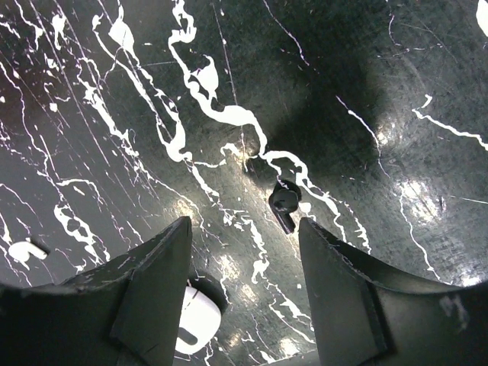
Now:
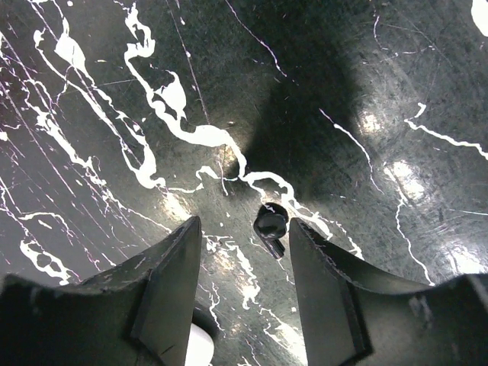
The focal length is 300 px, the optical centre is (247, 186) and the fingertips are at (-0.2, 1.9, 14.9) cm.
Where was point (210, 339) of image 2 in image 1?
[218, 311]
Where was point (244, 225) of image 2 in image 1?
[260, 200]
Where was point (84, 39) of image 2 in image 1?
[135, 24]
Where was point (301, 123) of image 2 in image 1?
[319, 108]
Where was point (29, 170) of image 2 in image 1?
[72, 139]
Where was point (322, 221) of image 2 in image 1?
[332, 200]
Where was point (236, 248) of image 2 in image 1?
[250, 222]
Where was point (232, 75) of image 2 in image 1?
[261, 62]
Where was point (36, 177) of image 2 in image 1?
[78, 146]
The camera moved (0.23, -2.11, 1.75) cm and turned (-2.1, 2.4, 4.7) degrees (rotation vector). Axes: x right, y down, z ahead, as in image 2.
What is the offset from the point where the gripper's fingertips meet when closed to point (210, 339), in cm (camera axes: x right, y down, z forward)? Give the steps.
Same point in image 1: (218, 311)
Lens distortion: small
Without the rotation = (218, 311) rotated by (2.1, -2.4, -4.7) degrees = (216, 301)
Shift in y = 301 − 339 = -38 px
Pixels from centre = 301 − 186 = 115 px
Depth = (focal length × move down − pixels from centre × move ahead) ÷ shift = (300 × (-2.11) − 115 × 1.75) ÷ (-38) = (-633 − 201.25) ÷ (-38) = -834.25 ÷ (-38) = 22.0 cm
Right of the camera = (x − centre x) × depth ÷ focal length = (210 − 247) × 22.0 ÷ 300 = -2.7 cm
Down from the camera = (y − centre y) × depth ÷ focal length = (339 − 186) × 22.0 ÷ 300 = 11.2 cm
From the fingertips = (right, down, depth) − fingertips = (-2.7, 11.2, 22.0) − (-0.2, 1.9, 14.9) = (-2.5, 9.3, 7.1) cm
Is that point where the fingertips would close? no
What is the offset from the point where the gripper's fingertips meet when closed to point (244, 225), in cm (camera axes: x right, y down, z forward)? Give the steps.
Same point in image 1: (260, 200)
Lens distortion: small
Without the rotation = (260, 200) rotated by (2.1, -2.4, -4.7) degrees = (248, 188)
Shift in y = 188 − 225 = -37 px
Pixels from centre = 188 − 186 = 2 px
Depth = (focal length × move down − pixels from centre × move ahead) ÷ shift = (300 × (-2.11) − 2 × 1.75) ÷ (-37) = (-633 − 3.5) ÷ (-37) = -636.5 ÷ (-37) = 17.2 cm
Right of the camera = (x − centre x) × depth ÷ focal length = (244 − 247) × 17.2 ÷ 300 = -0.2 cm
Down from the camera = (y − centre y) × depth ÷ focal length = (225 − 186) × 17.2 ÷ 300 = 2.2 cm
From the fingertips = (right, down, depth) − fingertips = (-0.2, 2.2, 17.2) − (-0.2, 1.9, 14.9) = (0.0, 0.3, 2.3) cm
Is that point where the fingertips would close? no
